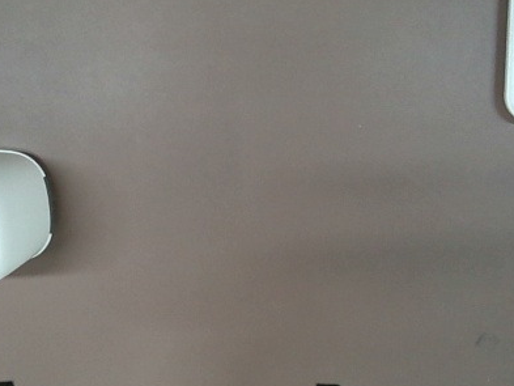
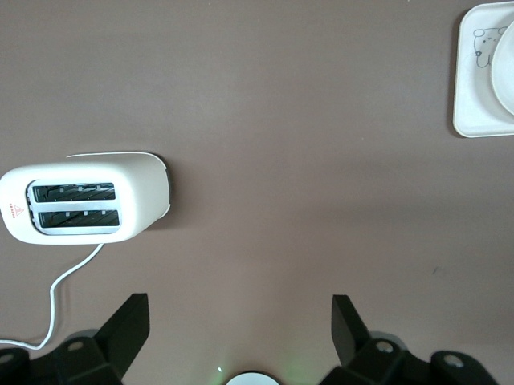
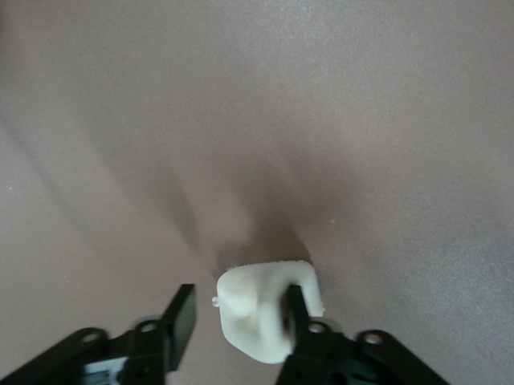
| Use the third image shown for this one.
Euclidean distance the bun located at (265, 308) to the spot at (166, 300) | 0.088 m |
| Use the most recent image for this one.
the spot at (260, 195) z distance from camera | 0.169 m |
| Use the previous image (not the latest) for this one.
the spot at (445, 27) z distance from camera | 0.535 m |
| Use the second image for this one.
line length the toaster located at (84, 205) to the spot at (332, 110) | 0.451 m |
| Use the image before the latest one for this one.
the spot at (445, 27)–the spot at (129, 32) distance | 0.559 m |
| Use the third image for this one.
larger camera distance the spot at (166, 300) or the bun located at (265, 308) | The spot at (166, 300) |
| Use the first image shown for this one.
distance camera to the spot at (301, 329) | 0.649 m |
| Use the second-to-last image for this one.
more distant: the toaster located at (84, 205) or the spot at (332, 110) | The spot at (332, 110) |
